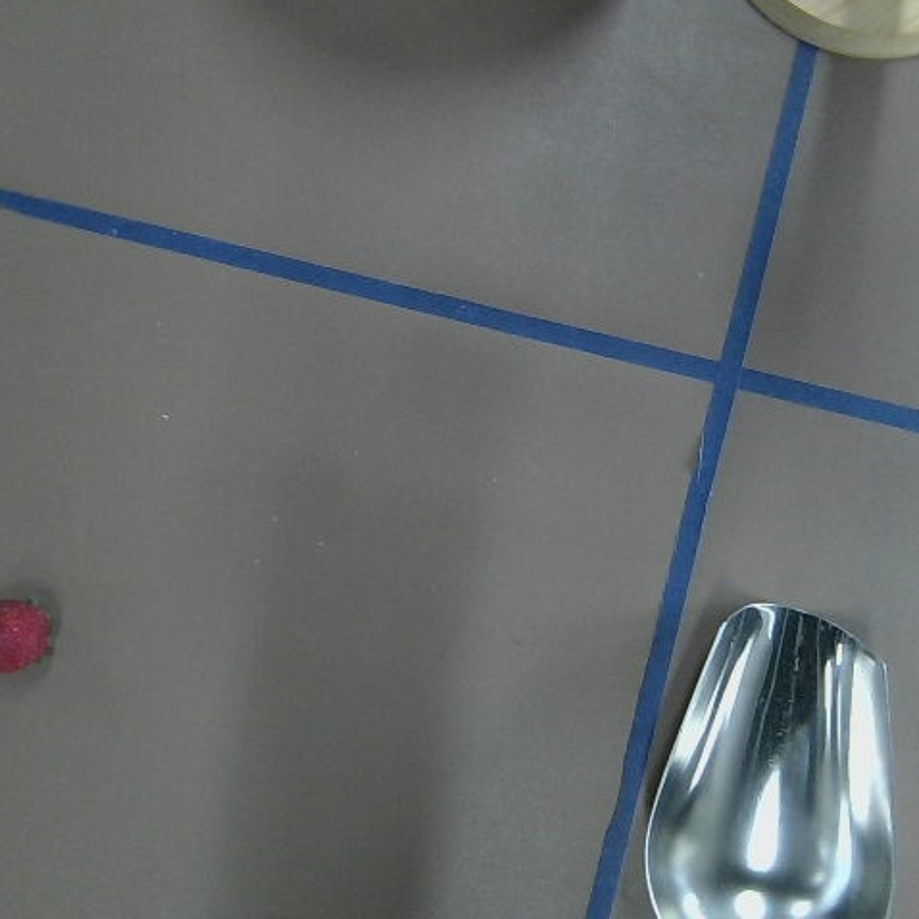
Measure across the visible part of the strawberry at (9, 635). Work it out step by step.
True size ≈ 3.1 cm
Endpoints: (9, 600), (9, 673)
Apparent size = 673 - 600 = 73 px
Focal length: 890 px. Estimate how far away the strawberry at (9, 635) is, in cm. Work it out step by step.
Distance from the camera = focal length * true size / apparent size = 890 * 3.1 / 73 = 37.8 cm
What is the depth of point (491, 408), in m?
0.401
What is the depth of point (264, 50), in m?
0.415
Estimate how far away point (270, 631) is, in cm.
39.6
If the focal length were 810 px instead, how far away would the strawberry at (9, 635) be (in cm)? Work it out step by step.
Distance from the camera = focal length * true size / apparent size = 810 * 3.1 / 73 = 34.4 cm
